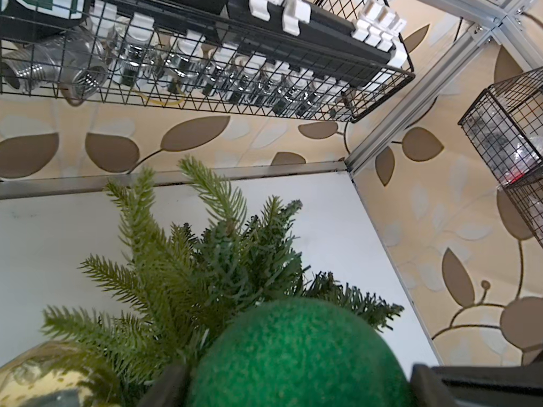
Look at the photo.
I want to know the distance between the gripper fingertips and the green bauble located at (299, 394). (Unit: cm) Round it.
approximately 3cm
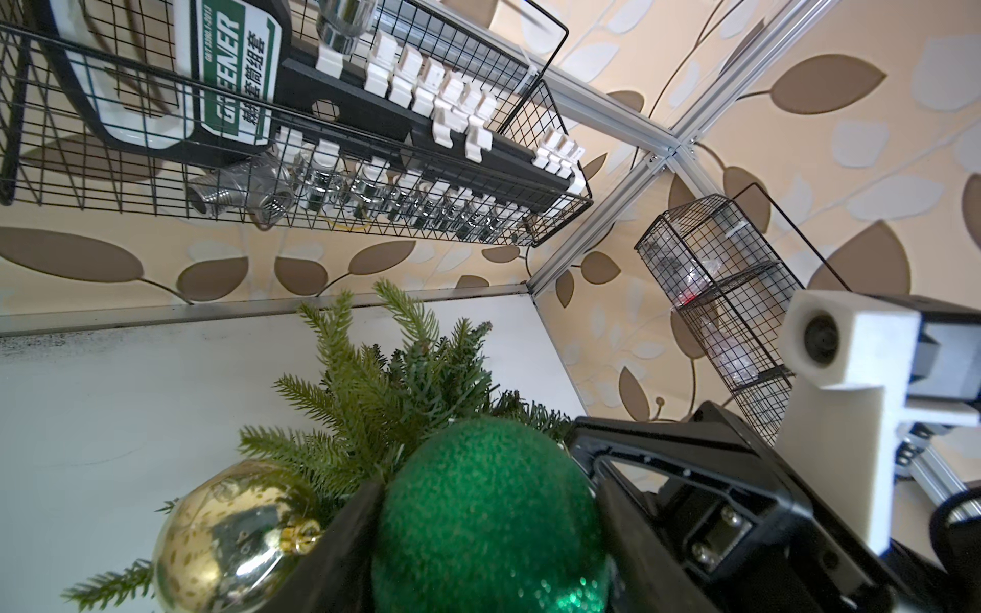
I want to know the distance between the gripper fingertips and the green ball located at (489, 519). (Unit: cm) Round it.
approximately 3cm
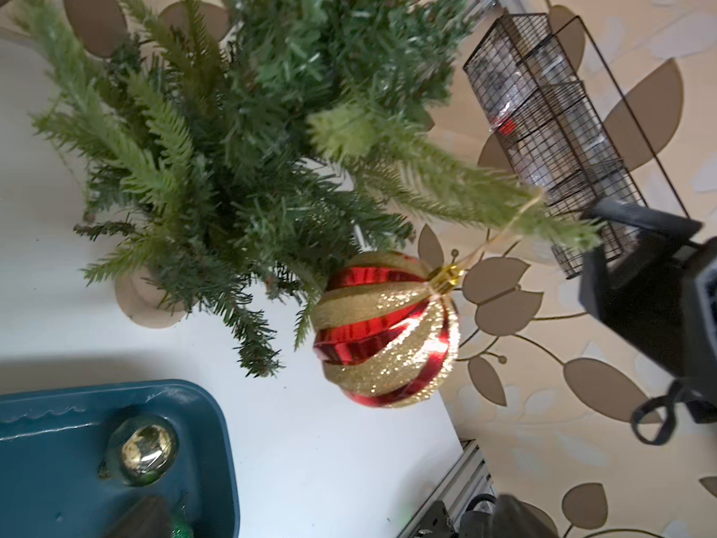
I want to know the distance between the gripper fingertips and the red-and-gold striped ornament located at (388, 329). (Unit: cm) Round it.
approximately 10cm
